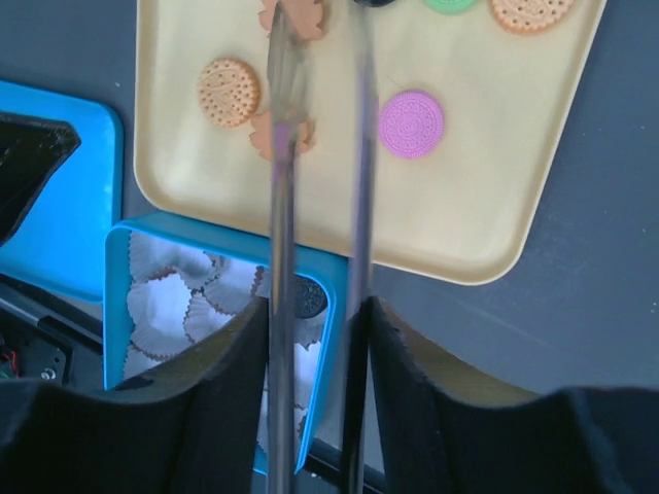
- Suppose the round dotted orange cookie at column 518, row 15 is dragged straight away from the pink cookie at column 410, row 117. Which way does it move in the camera's view, left or right?
a: left b: right
- b
- If a pointer moved straight across the picture from right to left, would it pass the round dotted orange cookie at column 518, row 15 before the pink cookie at column 410, row 117?
a: yes b: no
- a
